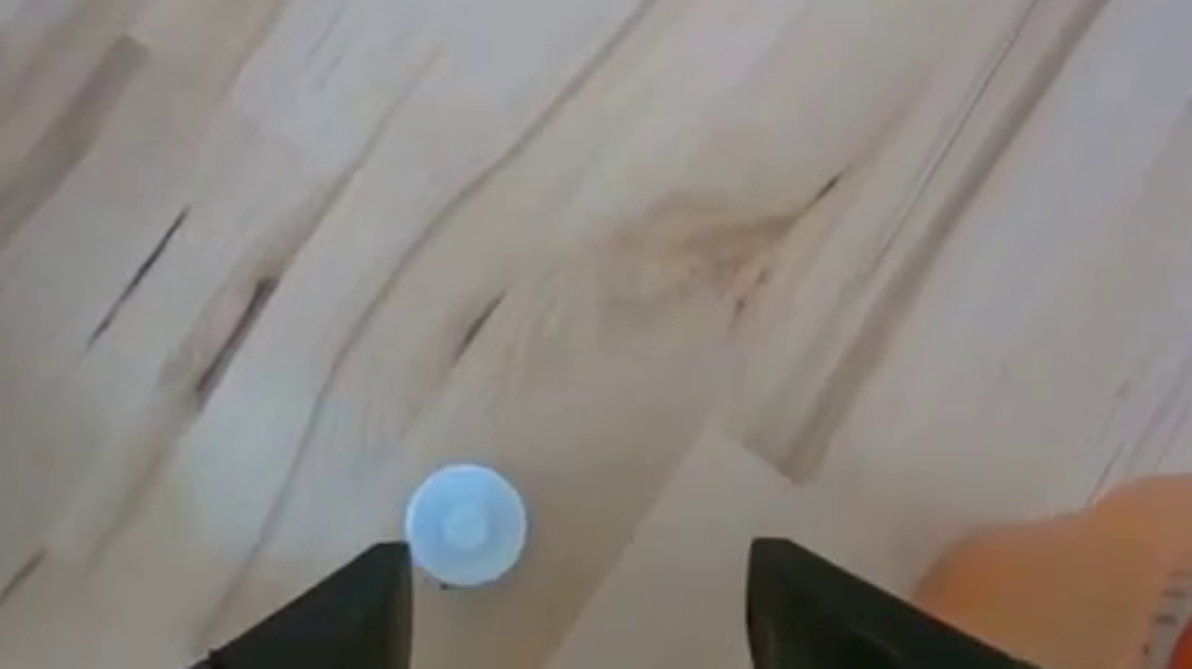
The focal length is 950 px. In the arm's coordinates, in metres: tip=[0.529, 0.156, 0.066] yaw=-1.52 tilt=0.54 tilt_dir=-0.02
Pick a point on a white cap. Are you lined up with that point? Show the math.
White cap: at (465, 518)
Going straight down, the gripper lands at: (544, 596)
Error right in the picture ~ -0.014 m
Error up in the picture ~ 0.014 m
Picture right, in the arm's axes = (cos(yaw), sin(yaw)) = (cos(-1.52), sin(-1.52)) = (0.051, -0.999)
Picture up, in the arm's axes = (-sin(yaw), cos(yaw)) = (0.999, 0.051)
Move = error right * picture right + error up * picture up = -0.014 * (0.051, -0.999) + 0.014 * (0.999, 0.051) = (0.013, 0.015) m
New position = tip + move = (0.529, 0.156) + (0.013, 0.015) = (0.542, 0.171) m
Length of the move = sqrt(0.013**2 + 0.015**2) = 0.01985 m
Lined up (within 0.02 m)? 0.01985 < 0.02, so yes
